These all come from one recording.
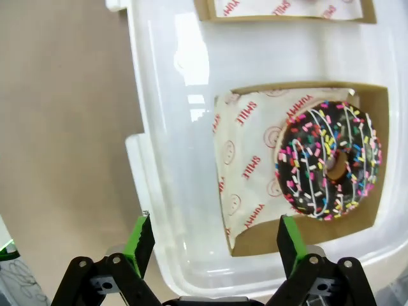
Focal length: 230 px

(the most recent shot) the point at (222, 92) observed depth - 6.7 inches
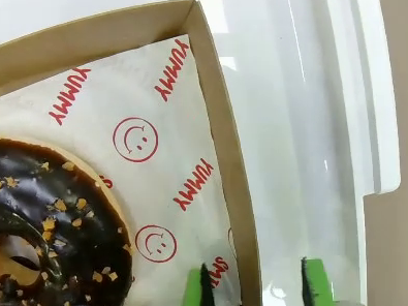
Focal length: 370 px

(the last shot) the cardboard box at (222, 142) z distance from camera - 5.1 inches
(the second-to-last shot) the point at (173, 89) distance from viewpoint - 6.7 inches
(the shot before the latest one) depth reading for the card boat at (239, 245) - 7.4 inches
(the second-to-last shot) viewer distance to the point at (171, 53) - 6.4 inches
